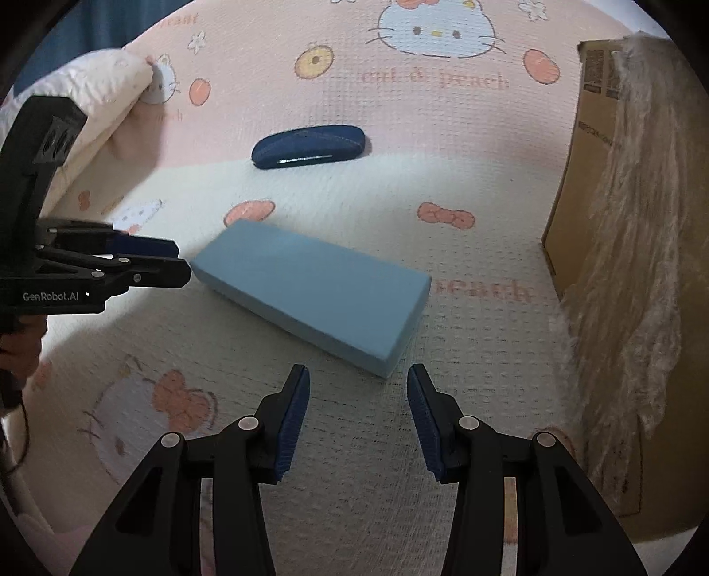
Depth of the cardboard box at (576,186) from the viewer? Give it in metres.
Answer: Around 0.136 m
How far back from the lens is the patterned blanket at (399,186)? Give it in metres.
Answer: Around 0.270 m
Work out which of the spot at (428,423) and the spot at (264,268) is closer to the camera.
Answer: The spot at (428,423)
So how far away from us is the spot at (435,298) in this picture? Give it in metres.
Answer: Around 0.173 m
